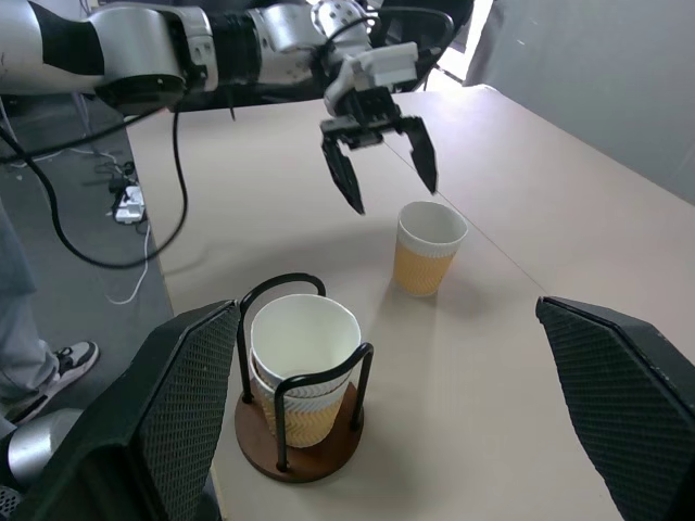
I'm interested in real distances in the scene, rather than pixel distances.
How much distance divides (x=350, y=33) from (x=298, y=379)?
1.008 ft

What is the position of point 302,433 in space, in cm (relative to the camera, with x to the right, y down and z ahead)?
(-2.8, 11.9, 29.3)

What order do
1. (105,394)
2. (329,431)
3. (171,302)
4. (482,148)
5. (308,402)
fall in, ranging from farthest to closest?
(482,148) → (171,302) → (329,431) → (308,402) → (105,394)

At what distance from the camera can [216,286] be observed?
1.497ft

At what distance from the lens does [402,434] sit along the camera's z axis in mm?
353

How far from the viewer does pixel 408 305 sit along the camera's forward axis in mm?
464

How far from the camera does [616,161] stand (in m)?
0.842

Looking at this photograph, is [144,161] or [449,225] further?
[144,161]

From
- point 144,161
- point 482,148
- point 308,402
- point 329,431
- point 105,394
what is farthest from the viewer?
point 482,148

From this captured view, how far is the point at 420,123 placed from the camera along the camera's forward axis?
0.399 m

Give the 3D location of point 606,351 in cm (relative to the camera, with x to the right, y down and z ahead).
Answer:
(4.8, 1.6, 7.7)

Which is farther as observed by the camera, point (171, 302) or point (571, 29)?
point (571, 29)

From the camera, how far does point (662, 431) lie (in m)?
0.064

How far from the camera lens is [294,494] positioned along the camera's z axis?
1.017 ft

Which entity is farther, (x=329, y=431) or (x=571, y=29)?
(x=571, y=29)

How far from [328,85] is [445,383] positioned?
29.9 centimetres

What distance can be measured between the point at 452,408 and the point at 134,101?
1.217ft

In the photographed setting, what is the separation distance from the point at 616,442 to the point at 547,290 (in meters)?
0.474

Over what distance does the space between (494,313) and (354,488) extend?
0.806 feet

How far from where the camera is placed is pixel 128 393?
0.063 metres

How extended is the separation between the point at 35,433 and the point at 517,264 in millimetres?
549

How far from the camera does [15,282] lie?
2.703 ft

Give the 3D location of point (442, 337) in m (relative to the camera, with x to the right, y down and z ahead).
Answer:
(0.102, 0.078, 0.436)
